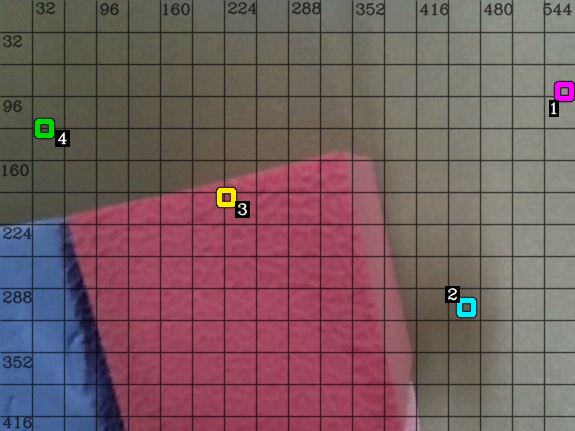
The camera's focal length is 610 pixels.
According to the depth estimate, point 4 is 19.6 cm from the camera.
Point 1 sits 16.0 cm from the camera.
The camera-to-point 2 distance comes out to 16.9 cm.
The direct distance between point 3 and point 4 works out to 9.8 cm.
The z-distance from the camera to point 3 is 12.2 cm.
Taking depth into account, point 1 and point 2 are 6.5 cm apart.
